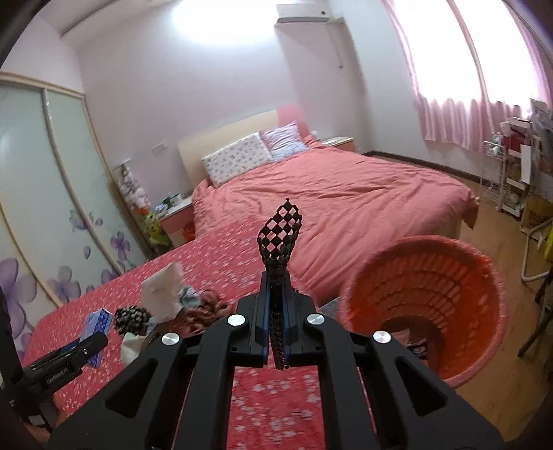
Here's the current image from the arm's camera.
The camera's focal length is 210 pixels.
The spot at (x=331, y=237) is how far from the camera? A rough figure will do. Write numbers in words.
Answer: eighty-one centimetres
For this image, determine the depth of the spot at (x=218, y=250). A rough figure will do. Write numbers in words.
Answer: fifty centimetres
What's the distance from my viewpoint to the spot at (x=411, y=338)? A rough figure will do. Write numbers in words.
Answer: thirty-seven centimetres
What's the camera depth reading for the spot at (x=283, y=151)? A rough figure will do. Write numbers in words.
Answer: two hundred eighteen centimetres
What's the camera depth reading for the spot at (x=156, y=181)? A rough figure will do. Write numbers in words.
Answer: two hundred eleven centimetres
